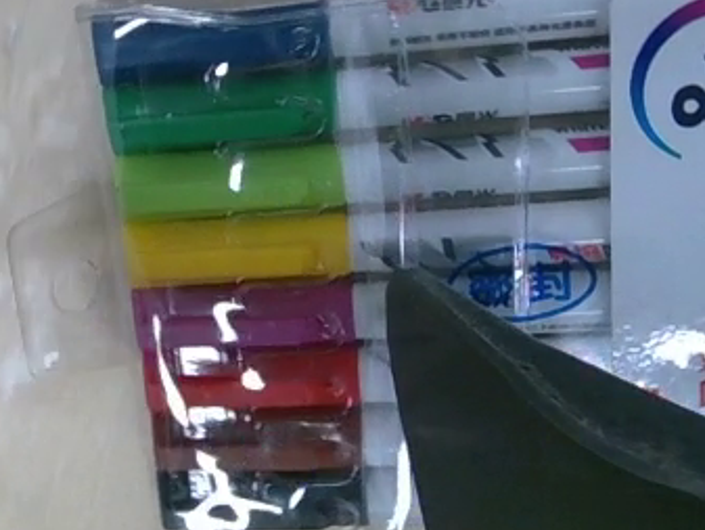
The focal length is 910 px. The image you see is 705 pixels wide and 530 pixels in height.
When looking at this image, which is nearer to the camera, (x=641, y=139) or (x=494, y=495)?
(x=494, y=495)

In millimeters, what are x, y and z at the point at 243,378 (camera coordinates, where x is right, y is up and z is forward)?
(-20, -20, 166)

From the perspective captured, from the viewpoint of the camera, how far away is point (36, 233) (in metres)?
0.169

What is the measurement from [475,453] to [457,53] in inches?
2.57

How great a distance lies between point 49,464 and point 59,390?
0.018 metres

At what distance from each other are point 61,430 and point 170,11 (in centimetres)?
8.9

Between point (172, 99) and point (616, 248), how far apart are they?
7.6 cm

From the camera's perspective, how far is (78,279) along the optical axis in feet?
0.563

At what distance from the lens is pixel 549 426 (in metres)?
0.092

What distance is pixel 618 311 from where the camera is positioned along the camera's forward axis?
0.523 feet

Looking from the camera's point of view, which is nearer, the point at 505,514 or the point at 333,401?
the point at 505,514

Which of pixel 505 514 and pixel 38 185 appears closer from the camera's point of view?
pixel 505 514

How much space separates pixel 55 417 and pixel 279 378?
0.168 feet

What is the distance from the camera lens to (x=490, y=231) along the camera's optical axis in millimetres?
156

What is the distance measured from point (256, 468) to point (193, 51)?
0.078 meters

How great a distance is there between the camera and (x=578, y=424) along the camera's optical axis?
9.1 centimetres

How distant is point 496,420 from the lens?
0.350 ft

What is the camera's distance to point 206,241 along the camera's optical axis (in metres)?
0.158

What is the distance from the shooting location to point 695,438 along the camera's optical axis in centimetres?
8.7

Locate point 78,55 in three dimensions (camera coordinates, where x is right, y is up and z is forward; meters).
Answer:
(-0.050, 0.038, 0.157)

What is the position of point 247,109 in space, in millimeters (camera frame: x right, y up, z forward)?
(-18, 26, 150)
